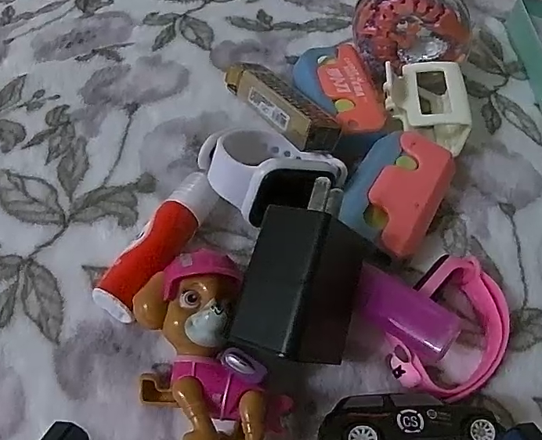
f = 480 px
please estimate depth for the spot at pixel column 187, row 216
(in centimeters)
21
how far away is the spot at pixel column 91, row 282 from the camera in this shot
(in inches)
8
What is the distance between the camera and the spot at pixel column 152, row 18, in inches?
12
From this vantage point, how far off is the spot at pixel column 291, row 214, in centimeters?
17
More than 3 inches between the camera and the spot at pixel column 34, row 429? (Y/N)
Y
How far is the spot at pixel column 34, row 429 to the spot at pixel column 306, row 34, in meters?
0.28
